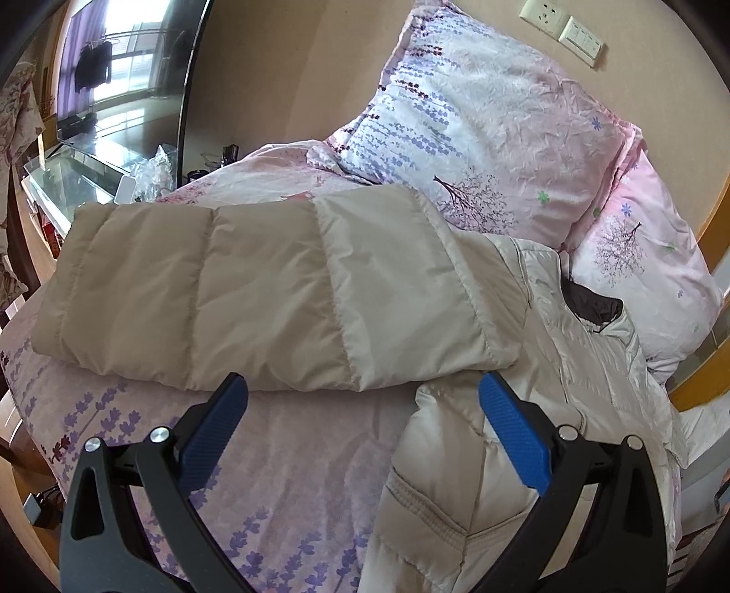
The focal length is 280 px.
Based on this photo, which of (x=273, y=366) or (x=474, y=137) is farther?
(x=474, y=137)

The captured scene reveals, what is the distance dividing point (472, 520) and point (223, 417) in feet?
0.42

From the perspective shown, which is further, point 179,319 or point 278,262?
point 278,262

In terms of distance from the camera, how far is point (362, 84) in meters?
0.44

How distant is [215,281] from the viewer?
0.543 ft

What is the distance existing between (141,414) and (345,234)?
0.620 ft

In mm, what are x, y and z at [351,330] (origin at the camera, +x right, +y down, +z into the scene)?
(-7, 18, 168)

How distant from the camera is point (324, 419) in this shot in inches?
6.08

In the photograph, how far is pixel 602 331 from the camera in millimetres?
365

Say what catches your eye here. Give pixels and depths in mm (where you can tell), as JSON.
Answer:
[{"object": "beige puffer jacket", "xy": [450, 449], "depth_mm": 126}, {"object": "dark TV screen", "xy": [137, 69]}, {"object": "bed", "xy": [297, 479], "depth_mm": 124}, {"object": "glass-topped stand", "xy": [69, 178]}]

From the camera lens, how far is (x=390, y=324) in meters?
0.17

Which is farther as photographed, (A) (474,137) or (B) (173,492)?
(A) (474,137)

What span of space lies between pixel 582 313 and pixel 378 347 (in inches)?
15.84

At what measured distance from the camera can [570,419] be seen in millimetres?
159

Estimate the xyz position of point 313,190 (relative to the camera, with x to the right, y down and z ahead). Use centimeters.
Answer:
(-6.2, -13.7, 33.1)

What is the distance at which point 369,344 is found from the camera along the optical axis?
0.534ft

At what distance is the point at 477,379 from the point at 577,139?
43.4 centimetres

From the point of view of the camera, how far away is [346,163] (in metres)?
0.39
